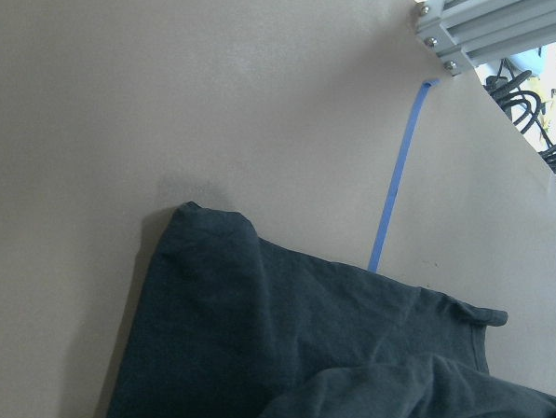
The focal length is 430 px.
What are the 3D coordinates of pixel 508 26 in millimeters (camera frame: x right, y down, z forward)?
(174, -138, 328)

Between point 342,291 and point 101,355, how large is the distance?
14.8cm

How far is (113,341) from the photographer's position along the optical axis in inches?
8.32

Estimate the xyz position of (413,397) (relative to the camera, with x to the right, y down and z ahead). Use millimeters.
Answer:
(87, 121, 281)

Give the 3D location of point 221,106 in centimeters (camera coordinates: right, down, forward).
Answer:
(-3.3, -5.9, 25.2)

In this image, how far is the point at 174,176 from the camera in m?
0.233

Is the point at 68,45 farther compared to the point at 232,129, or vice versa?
the point at 232,129

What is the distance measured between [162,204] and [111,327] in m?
0.066

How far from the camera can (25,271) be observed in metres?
0.190

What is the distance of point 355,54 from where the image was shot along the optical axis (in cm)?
32.5

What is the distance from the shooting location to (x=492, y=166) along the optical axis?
0.446 metres

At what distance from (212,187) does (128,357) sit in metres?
0.099

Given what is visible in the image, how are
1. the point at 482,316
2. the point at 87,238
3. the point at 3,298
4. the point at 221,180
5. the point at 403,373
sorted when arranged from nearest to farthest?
1. the point at 3,298
2. the point at 87,238
3. the point at 221,180
4. the point at 403,373
5. the point at 482,316

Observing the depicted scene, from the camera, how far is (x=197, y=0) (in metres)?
0.246

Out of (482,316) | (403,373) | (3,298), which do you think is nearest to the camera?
(3,298)

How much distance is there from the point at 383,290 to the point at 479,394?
110 mm

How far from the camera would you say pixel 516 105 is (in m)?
0.616

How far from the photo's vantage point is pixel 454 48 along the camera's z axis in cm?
36.7

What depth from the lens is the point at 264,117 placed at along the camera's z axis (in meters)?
0.271

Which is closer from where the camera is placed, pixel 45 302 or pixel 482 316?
pixel 45 302

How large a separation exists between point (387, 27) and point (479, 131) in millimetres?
155

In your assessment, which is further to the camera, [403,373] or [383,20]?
[383,20]

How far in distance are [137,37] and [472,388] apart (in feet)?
1.066
